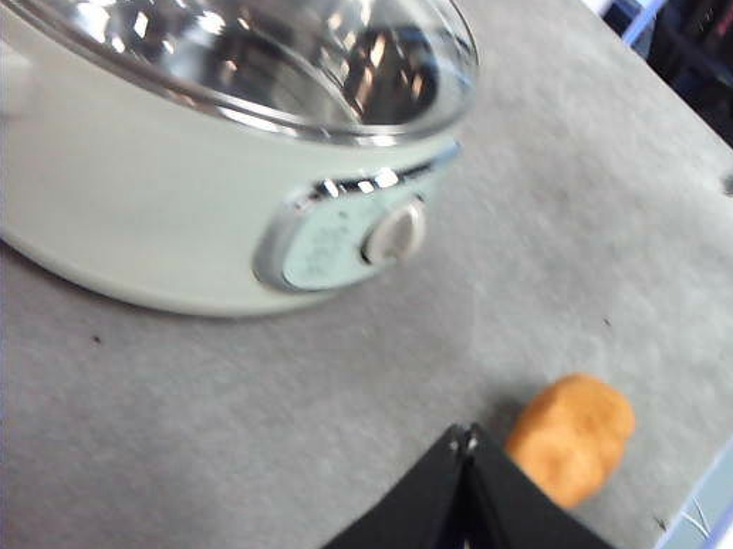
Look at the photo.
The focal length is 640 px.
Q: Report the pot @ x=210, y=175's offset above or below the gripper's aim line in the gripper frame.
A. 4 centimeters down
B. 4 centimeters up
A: B
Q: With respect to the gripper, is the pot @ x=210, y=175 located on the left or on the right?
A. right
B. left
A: B
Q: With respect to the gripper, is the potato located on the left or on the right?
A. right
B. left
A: A
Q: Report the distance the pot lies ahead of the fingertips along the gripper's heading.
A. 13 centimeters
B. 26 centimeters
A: A
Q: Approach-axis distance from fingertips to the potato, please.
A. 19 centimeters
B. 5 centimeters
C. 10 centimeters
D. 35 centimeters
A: A
